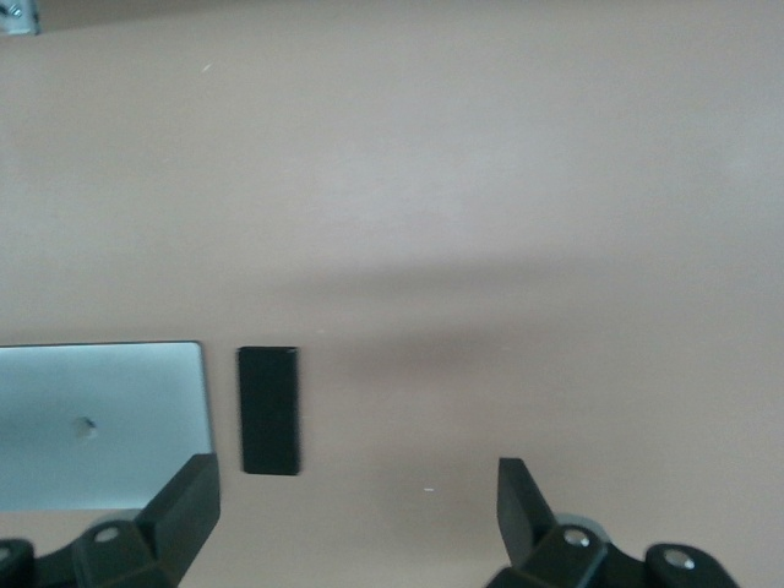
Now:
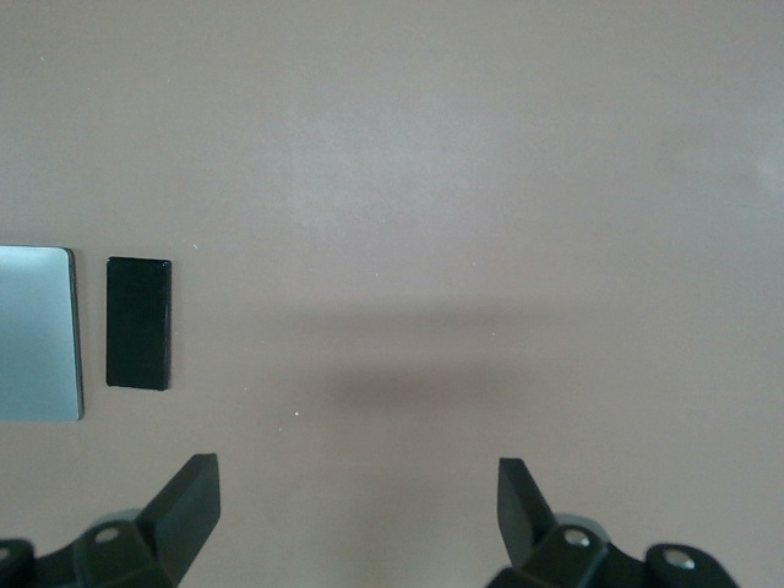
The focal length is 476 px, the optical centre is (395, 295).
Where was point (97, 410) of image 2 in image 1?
[231, 495]
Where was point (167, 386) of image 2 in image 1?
[298, 470]
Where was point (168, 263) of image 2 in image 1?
[295, 350]
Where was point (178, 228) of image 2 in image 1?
[304, 315]
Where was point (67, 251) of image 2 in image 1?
[198, 344]
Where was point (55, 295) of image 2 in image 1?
[188, 387]
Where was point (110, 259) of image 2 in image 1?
[241, 349]
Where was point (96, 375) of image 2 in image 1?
[232, 464]
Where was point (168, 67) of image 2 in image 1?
[288, 157]
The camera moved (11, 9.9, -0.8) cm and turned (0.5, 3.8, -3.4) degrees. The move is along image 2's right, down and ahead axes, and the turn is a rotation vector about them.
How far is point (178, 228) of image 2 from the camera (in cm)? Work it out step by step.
Same point in image 1: (304, 315)
Lens distortion: small
Corrected for the turn = (304, 315) rotated by (-0.5, -3.8, 3.4) degrees = (270, 313)
Parallax in x = 270 − 178 = 92 px
Pixels from centre = 270 − 395 = -125 px
Depth = (focal length × move right − pixels from centre × move ahead) / parallax = (476 × 11 − (-125) × (-0.8)) / 92 = (5236 − 100) / 92 = 5136 / 92 = 55.8 cm
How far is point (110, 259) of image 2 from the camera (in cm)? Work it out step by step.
Same point in image 1: (241, 349)
Lens distortion: small
Corrected for the turn = (241, 349) rotated by (-0.5, -3.8, 3.4) degrees = (202, 344)
Parallax in x = 202 − 110 = 92 px
Pixels from centre = 202 − 395 = -193 px
Depth = (focal length × move right − pixels from centre × move ahead) / parallax = (476 × 11 − (-193) × (-0.8)) / 92 = (5236 − 154.4) / 92 = 5081.6 / 92 = 55.2 cm
